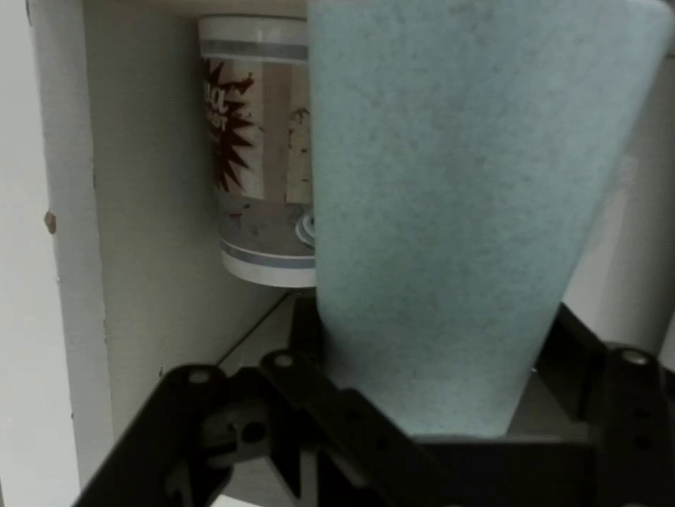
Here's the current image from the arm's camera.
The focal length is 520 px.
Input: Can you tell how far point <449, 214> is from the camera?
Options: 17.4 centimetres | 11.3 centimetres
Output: 11.3 centimetres
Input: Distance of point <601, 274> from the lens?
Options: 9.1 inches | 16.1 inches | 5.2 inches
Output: 9.1 inches
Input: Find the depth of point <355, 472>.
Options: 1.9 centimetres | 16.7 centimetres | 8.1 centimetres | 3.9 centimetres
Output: 8.1 centimetres
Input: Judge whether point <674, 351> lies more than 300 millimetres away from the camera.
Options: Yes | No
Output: No
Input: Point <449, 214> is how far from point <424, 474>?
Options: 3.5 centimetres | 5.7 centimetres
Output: 5.7 centimetres
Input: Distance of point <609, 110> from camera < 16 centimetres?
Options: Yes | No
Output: Yes
